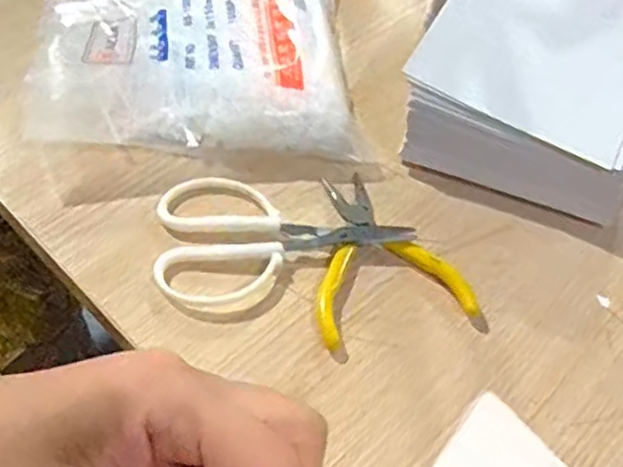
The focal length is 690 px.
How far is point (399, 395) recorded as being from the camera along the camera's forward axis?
1.174 feet

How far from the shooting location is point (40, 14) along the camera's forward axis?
19.31 inches

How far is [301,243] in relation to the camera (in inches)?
15.65

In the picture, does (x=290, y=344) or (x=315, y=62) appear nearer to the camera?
(x=290, y=344)

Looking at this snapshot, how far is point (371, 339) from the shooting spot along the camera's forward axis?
14.76 inches

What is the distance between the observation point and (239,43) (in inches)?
17.64

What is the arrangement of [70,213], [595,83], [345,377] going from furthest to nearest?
1. [595,83]
2. [70,213]
3. [345,377]

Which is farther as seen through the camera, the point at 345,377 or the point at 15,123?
the point at 15,123

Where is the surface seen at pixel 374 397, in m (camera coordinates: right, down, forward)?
(0.032, 0.085, 0.356)

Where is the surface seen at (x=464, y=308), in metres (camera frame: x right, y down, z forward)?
(0.084, 0.042, 0.387)

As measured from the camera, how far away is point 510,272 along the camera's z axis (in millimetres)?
411

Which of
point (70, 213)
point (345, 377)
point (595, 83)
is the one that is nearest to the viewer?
point (345, 377)

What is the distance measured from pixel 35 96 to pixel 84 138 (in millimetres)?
41

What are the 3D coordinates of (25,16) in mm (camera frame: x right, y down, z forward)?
(-203, -154, 488)

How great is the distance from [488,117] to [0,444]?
0.332 metres

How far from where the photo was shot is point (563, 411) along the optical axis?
36.4 cm

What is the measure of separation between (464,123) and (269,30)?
14.1cm

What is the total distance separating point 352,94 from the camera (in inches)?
18.91

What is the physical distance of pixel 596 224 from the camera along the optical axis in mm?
422

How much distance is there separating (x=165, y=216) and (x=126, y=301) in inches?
2.27

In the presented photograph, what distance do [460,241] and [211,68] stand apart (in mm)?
185

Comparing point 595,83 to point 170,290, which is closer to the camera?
point 170,290

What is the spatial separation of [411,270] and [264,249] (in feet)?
0.280
